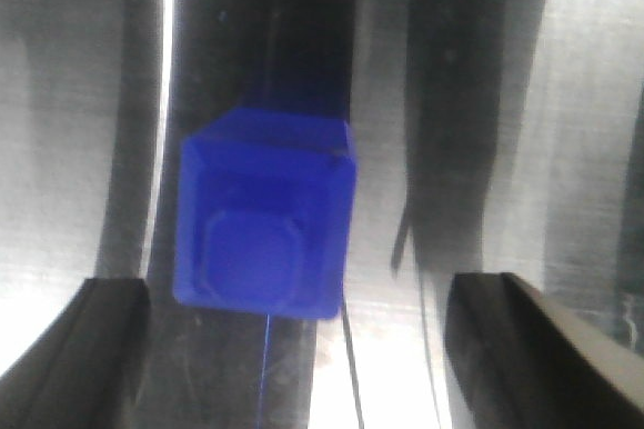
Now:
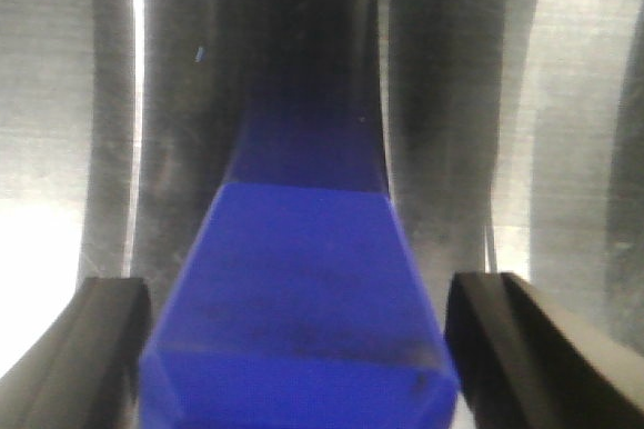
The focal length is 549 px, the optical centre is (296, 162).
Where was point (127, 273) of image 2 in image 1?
[160, 173]
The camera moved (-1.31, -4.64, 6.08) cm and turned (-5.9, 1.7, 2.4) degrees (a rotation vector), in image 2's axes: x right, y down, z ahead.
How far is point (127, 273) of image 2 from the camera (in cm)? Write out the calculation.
In image 1: (160, 173)
Lens distortion: small
Corrected for the turn = (160, 173) rotated by (5.9, -1.7, -2.4) degrees = (142, 122)
Shift in y = 122 - 273 = -151 px
Pixels from centre = 122 - 162 = -40 px
Depth = (focal length * move down - pixels from centre * move ahead) / shift = (549 * (-4.64) - (-40) * 6.08) / (-151) = (-2547.36 - (-243.2)) / (-151) = -2304.16 / (-151) = 15.3 cm
